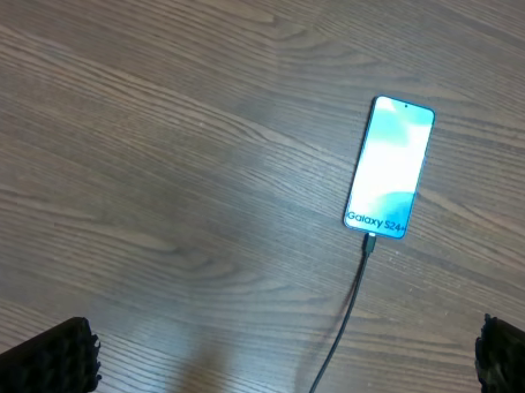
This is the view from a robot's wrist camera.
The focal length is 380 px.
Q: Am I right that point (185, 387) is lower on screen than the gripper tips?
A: Yes.
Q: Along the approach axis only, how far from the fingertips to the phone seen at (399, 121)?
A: Approx. 14.2 inches.
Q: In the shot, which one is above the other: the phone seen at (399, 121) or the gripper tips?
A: The phone seen at (399, 121).
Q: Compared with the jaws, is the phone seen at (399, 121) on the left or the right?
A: Right.
